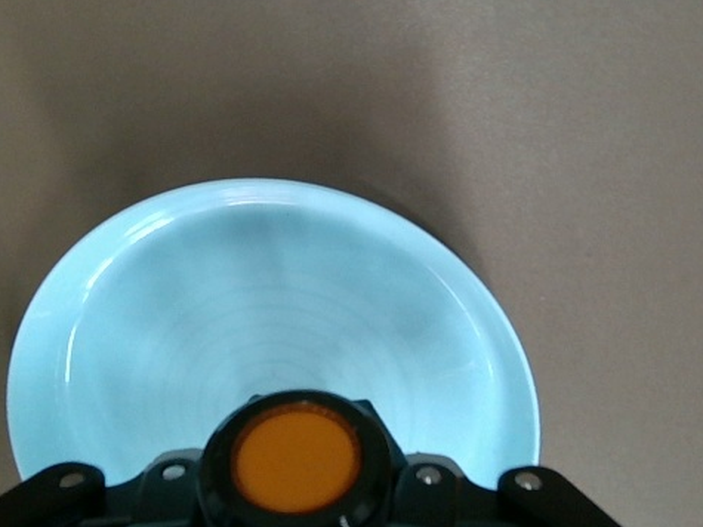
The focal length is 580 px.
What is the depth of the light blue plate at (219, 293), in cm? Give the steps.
Actual span ≈ 16.5 cm
Opposite edges: (20, 330), (514, 334)
Span in pixels = √((514 - 20)² + (334 - 330)²) = 494 px
Distance from the camera = focal length · actual span / span in pixels = 580 · 16.5 / 494 = 19.4 cm
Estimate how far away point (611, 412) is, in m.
0.207
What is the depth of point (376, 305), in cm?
19.7
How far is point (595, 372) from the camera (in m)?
0.204
